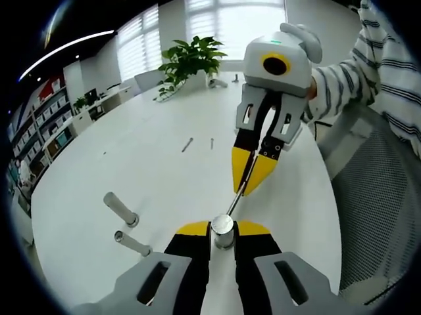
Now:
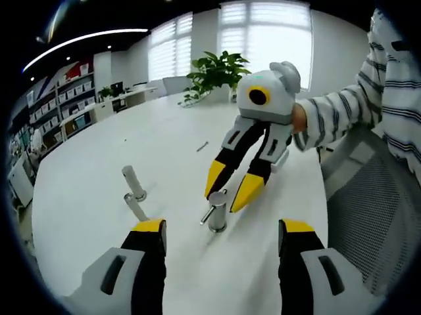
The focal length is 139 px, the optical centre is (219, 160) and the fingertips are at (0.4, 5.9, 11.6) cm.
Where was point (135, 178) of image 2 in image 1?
[120, 204]
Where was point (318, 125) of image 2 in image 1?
[325, 97]
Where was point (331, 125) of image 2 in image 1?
[336, 99]
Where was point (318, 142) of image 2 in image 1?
[321, 116]
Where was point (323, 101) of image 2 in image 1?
[329, 72]
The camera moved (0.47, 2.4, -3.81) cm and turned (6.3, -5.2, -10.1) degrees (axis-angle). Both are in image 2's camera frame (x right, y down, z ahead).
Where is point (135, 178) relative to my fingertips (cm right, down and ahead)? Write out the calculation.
Same point in image 1: (120, 204)
Lens distortion: too large to triangulate
Depth ≈ 18.9 cm
Right of the camera ≈ -13.3 cm
Down from the camera ≈ 2.8 cm
Offset = (right, down, depth) − fingertips = (-13.3, 2.8, 18.9) − (0.4, 5.9, 11.6) = (-13.7, -3.1, 7.3) cm
Between the fingers? no
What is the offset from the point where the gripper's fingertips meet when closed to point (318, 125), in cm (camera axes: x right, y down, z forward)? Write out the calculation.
Same point in image 1: (325, 97)
Lens distortion: too large to triangulate
Depth ≈ 19.5 cm
Right of the camera ≈ 17.3 cm
Down from the camera ≈ -6.3 cm
Offset = (right, down, depth) − fingertips = (17.3, -6.3, 19.5) − (0.4, 5.9, 11.6) = (16.9, -12.2, 7.9) cm
Between the fingers? no
